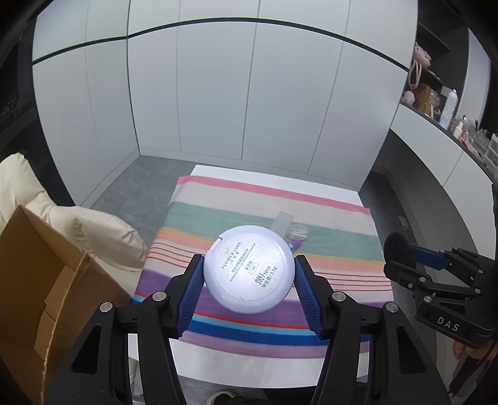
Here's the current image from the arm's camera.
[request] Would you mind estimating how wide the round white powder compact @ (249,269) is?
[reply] around 5.3 centimeters
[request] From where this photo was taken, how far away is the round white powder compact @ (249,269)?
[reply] around 10.4 centimeters
